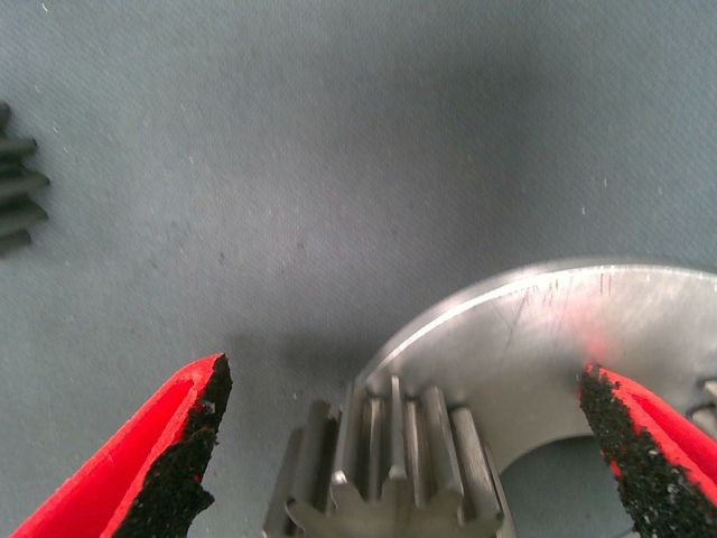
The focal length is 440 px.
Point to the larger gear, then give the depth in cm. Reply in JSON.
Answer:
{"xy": [387, 471], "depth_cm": 7.5}

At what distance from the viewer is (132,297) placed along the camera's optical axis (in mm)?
110

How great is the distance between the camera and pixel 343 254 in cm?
10.4

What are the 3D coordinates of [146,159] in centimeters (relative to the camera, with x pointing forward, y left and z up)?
(9.9, 5.0, 2.6)

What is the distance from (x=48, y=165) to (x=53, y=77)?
0.76 inches

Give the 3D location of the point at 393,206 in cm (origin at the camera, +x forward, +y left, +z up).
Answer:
(10.0, -0.6, 1.5)

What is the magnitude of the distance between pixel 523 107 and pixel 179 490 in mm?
97

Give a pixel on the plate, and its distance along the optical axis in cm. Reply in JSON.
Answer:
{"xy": [560, 336], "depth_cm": 9.9}

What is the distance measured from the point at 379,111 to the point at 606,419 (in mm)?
78

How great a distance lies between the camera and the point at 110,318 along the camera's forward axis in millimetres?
113

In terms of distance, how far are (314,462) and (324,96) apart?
73 millimetres

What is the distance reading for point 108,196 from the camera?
0.10m

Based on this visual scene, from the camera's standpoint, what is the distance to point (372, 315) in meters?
0.11

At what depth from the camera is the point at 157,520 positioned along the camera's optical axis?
0.06 metres

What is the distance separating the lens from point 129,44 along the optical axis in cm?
9.1

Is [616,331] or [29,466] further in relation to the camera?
[29,466]

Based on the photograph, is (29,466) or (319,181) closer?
(319,181)

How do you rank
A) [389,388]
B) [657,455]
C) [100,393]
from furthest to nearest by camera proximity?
[100,393] > [389,388] > [657,455]

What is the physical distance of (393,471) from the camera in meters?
0.07
